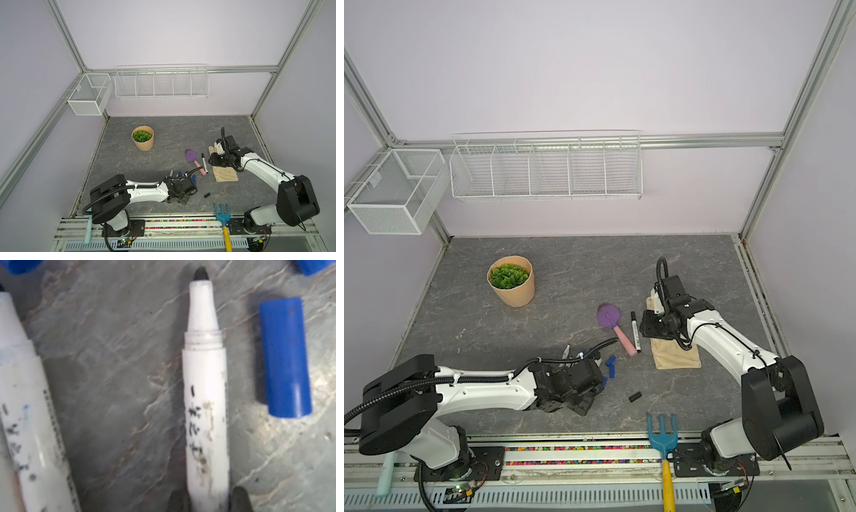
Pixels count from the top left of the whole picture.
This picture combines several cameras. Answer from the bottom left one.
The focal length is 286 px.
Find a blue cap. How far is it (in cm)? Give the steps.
Pixel: (284, 358)
Edge pixels: (263, 360), (307, 357)
Size in pixels = √((307 - 263)² + (360 - 357)²) = 44 px
Real size ≈ 1.3 cm
Distance from the camera = focal length · real size / size in pixels = 286 · 1.3 / 44 = 8.5 cm
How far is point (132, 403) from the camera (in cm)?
9.6
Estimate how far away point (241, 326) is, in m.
0.10
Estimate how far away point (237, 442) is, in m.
0.10
